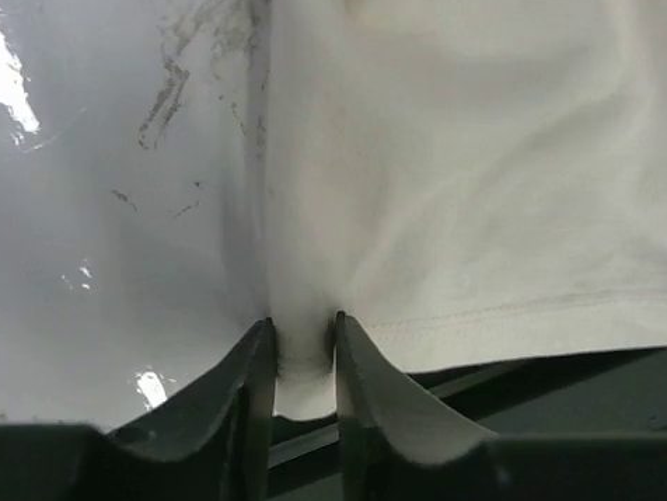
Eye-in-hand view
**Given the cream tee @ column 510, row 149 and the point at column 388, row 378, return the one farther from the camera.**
Looks like the cream tee @ column 510, row 149.

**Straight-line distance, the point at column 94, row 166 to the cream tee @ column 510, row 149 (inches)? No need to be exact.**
They're about 4 in apart.

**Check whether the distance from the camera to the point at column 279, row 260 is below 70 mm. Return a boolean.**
false

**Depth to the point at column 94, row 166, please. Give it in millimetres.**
Roughly 117 mm.

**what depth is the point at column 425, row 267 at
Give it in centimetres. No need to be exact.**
15 cm.

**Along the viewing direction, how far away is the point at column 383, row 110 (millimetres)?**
129 mm from the camera.

